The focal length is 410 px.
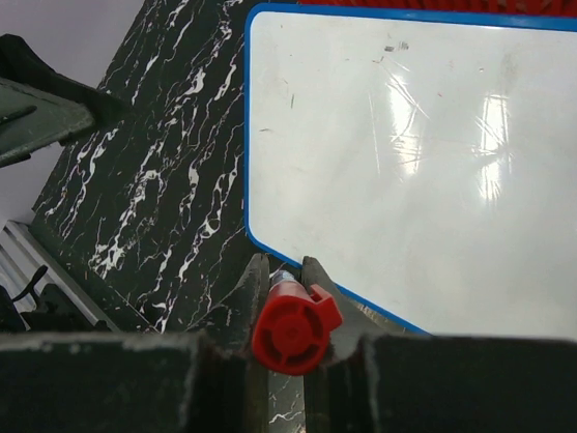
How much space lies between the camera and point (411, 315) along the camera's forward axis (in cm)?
29.5

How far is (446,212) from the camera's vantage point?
0.251 metres

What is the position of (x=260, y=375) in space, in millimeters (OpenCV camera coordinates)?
(-6, 33, 84)

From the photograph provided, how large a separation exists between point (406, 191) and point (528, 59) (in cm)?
10.1

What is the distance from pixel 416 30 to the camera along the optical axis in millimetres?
229

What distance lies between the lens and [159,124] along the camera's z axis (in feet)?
1.861

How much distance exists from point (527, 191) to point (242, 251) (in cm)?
28.3

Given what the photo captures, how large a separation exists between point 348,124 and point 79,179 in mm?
508

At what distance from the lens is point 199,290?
44.6cm

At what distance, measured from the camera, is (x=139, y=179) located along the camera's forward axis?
0.555 meters

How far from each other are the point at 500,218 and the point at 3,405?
24.6 cm

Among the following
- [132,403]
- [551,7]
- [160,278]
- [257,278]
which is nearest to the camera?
[132,403]

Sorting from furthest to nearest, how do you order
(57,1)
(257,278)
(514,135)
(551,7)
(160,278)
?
(57,1) → (160,278) → (551,7) → (514,135) → (257,278)

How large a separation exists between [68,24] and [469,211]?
2.248ft

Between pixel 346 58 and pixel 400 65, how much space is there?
1.60 inches

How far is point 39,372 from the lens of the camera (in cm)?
3.3

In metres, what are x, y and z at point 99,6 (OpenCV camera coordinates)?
(-0.312, -0.347, 0.667)

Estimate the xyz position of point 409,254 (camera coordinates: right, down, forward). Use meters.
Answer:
(0.084, 0.026, 0.280)

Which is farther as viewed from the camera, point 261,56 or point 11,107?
point 261,56

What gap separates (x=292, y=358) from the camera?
3.17 inches

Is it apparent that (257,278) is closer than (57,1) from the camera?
Yes

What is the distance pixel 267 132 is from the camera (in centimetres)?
33.8

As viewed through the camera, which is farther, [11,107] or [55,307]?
[55,307]
